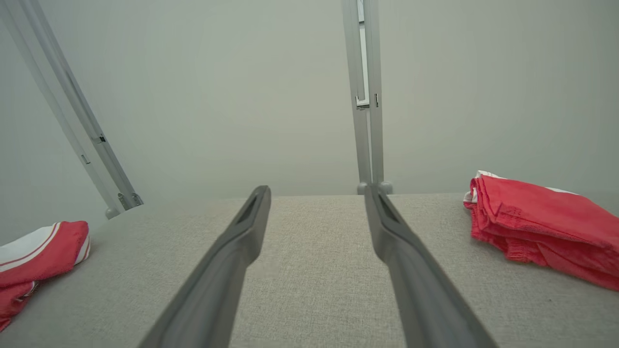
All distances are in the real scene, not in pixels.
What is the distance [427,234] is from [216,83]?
0.684 m

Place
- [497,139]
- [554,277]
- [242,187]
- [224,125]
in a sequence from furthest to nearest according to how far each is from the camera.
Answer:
1. [242,187]
2. [224,125]
3. [497,139]
4. [554,277]

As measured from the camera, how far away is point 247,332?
23.9 cm

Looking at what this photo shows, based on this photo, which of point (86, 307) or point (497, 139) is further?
point (497, 139)

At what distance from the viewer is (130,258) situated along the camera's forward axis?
38.4 cm

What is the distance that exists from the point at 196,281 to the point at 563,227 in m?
0.315

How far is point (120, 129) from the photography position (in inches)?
34.85

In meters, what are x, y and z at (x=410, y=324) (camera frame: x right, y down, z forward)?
(0.027, 0.040, 0.063)

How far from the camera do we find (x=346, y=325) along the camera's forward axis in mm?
229

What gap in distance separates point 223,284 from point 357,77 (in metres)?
0.632

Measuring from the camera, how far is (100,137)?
2.956ft

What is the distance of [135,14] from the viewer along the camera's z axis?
67.4cm

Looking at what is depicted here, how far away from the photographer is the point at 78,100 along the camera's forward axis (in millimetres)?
831

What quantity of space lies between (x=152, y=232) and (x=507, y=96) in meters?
0.819

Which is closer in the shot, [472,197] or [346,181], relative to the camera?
[472,197]

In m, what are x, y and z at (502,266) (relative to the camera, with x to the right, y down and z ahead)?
(0.213, 0.103, 0.257)

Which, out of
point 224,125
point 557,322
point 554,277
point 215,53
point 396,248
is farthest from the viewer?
point 224,125

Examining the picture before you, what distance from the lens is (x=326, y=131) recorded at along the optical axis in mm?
698

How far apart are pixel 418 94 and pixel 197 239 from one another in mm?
588

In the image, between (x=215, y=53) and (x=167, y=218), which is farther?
(x=215, y=53)

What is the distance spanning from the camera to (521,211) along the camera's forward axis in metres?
0.239

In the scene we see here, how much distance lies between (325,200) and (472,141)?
0.439 m

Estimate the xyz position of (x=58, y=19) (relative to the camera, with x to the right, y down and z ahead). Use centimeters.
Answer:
(-82.8, -51.2, 73.2)
